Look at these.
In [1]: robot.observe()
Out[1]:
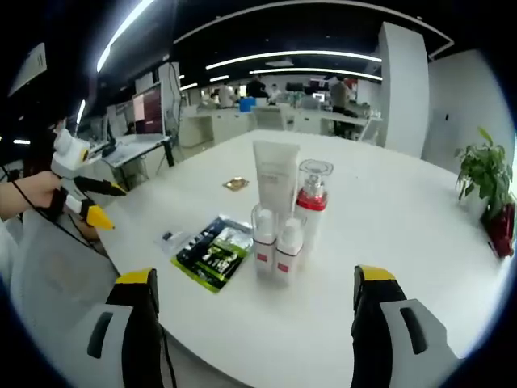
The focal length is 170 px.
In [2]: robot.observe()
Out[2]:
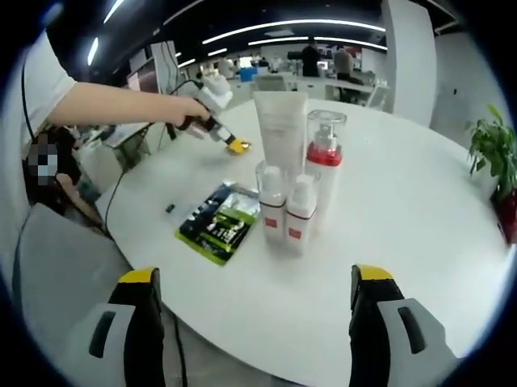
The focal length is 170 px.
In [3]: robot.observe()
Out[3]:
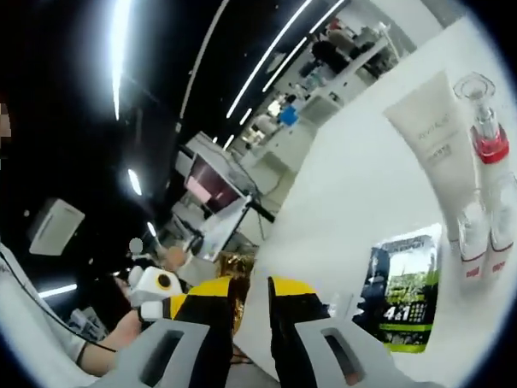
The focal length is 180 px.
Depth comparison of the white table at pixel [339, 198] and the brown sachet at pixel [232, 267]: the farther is the white table.
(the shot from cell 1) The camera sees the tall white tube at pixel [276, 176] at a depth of 210 mm.
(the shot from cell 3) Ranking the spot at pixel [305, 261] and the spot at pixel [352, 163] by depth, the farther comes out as the spot at pixel [352, 163].
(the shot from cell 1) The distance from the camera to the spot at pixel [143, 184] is 567 mm.
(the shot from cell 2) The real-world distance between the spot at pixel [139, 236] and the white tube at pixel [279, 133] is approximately 311 mm.
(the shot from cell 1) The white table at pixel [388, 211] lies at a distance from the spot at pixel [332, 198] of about 164 mm.
